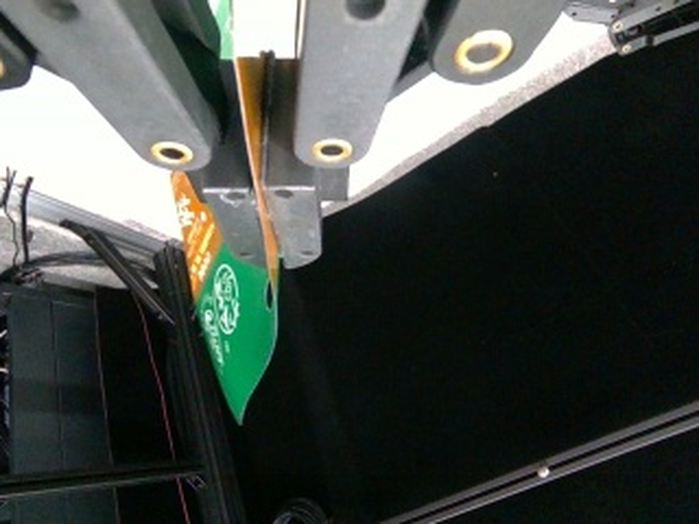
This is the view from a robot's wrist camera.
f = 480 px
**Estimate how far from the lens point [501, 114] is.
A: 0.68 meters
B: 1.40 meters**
B

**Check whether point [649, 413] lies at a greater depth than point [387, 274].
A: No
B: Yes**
A

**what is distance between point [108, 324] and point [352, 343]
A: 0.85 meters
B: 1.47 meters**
A

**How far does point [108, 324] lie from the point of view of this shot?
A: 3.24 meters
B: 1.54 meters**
B

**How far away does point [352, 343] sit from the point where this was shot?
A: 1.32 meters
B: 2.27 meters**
A

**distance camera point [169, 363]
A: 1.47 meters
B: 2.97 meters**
A

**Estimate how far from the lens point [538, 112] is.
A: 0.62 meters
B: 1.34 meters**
B

